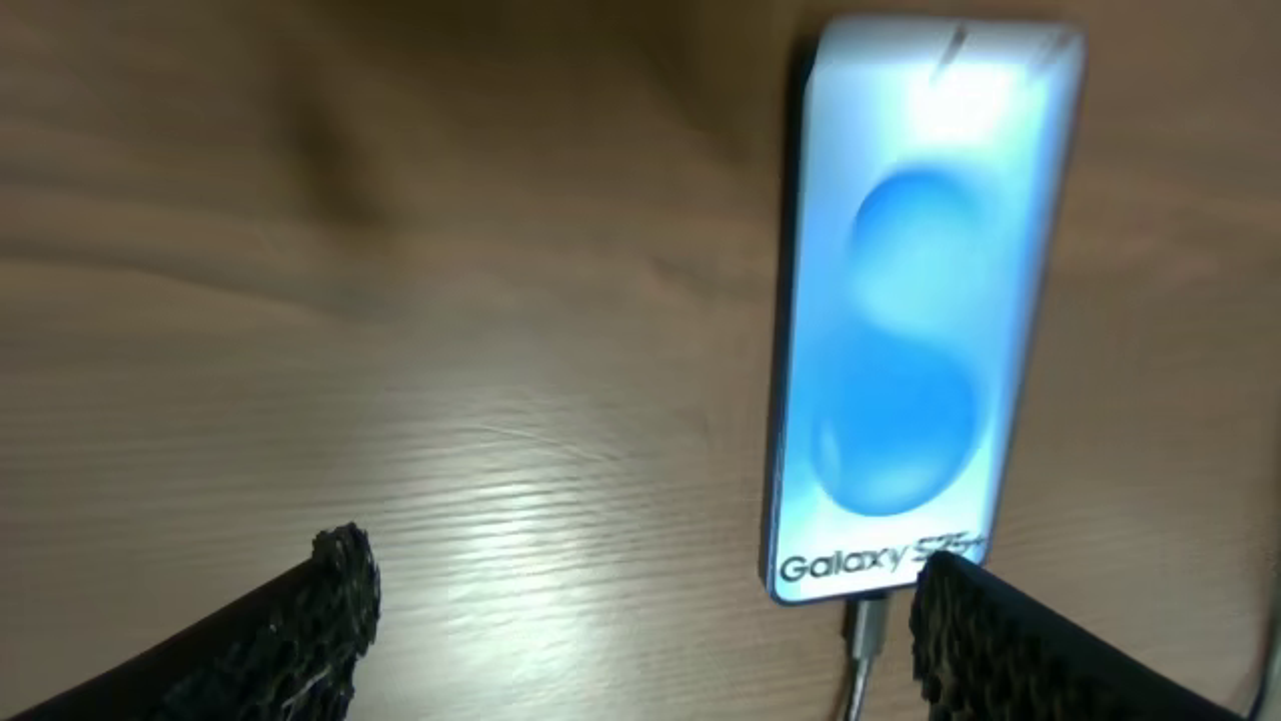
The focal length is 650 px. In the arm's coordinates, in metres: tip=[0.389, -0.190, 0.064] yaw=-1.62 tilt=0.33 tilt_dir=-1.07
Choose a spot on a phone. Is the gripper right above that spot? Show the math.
Phone: pixel (931, 107)
Spot straight below the gripper: (561, 419)
Offset right in the picture ≈ 0.086 m
Offset up in the picture ≈ 0.074 m
Picture right, in the arm's axes = (cos(yaw), sin(yaw)) = (cos(-1.62), sin(-1.62)) = (-0.049, -0.999)
Picture up, in the arm's axes = (-sin(yaw), cos(yaw)) = (0.999, -0.049)
Move = offset right · picture right + offset up · picture up = 0.086 · (-0.049, -0.999) + 0.074 · (0.999, -0.049) = (0.070, -0.090) m
Goal = tip + move = (0.389, -0.190) + (0.070, -0.090) = (0.459, -0.280) m
Distance to move = √(0.070² + (-0.090)²) = 0.114 m
Lined up (within 0.02 m)? 0.114 ≥ 0.02, so no
